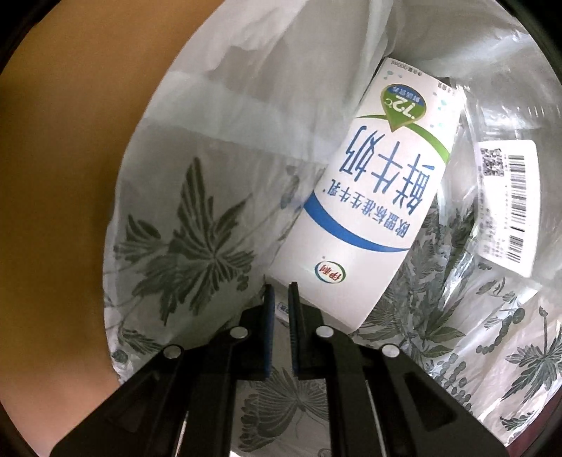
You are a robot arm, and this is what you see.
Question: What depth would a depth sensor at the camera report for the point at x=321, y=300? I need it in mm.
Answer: 121 millimetres

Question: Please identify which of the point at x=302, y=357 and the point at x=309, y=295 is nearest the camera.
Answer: the point at x=302, y=357

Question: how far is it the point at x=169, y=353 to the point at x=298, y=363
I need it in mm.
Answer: 47 millimetres

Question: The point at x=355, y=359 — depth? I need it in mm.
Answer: 60 millimetres

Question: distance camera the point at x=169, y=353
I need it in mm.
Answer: 62 millimetres

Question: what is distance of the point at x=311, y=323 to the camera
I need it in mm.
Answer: 87 millimetres

